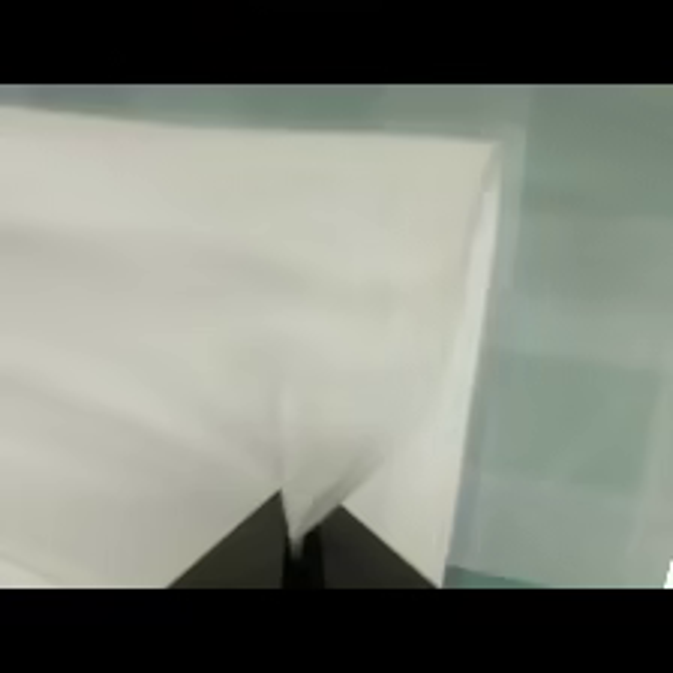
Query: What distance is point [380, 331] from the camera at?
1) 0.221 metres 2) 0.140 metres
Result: 1
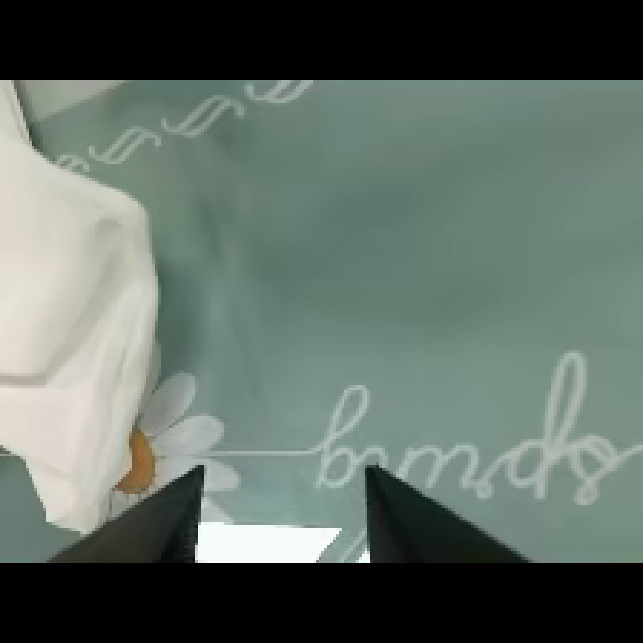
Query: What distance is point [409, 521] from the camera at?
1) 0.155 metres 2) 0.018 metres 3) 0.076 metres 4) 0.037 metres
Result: 1
